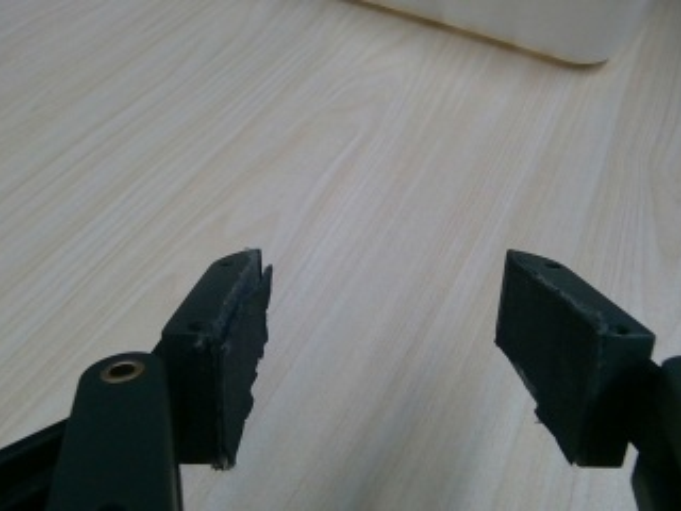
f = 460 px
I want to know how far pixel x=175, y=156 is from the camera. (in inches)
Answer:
From the lens, pixel x=175, y=156 is about 10.0 inches away.
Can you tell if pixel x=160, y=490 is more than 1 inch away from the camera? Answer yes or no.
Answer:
yes
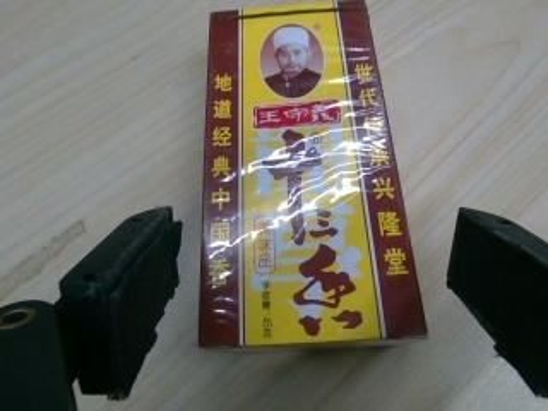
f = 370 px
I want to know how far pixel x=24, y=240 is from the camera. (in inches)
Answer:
From the lens, pixel x=24, y=240 is about 5.6 inches away.
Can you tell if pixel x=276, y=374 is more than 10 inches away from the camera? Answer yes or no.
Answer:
no
